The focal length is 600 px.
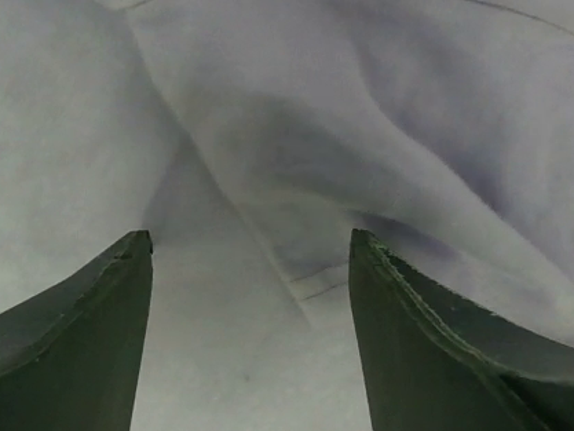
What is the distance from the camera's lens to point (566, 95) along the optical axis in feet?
0.528

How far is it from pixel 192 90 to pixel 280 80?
0.021m

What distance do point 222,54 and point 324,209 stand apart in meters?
0.050

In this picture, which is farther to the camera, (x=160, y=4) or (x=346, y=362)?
(x=346, y=362)

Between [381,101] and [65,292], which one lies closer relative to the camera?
[65,292]

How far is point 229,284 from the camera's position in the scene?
16.5 cm

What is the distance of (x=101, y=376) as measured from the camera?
0.098 metres

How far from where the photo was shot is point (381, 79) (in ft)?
0.487

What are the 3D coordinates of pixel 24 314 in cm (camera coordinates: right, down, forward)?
(-4.1, 1.5, 9.1)

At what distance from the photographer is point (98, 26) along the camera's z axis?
0.129 meters

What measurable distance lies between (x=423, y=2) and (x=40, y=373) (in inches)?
4.66

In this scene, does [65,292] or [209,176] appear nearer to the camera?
[65,292]

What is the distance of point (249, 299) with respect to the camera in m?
0.168

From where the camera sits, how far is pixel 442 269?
0.567ft

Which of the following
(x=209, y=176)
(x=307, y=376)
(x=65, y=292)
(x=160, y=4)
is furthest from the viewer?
(x=307, y=376)

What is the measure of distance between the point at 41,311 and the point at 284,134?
7.5 centimetres

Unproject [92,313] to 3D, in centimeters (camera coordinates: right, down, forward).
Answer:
(-3.0, 1.5, 9.2)

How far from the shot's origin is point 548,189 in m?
0.173

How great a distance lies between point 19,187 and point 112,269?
0.047 meters

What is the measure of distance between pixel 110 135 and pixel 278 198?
45mm

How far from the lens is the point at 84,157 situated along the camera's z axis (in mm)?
141

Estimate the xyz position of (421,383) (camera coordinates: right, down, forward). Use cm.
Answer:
(1.9, 2.3, 8.6)

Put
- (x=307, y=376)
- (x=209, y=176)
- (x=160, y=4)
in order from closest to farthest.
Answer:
(x=160, y=4)
(x=209, y=176)
(x=307, y=376)
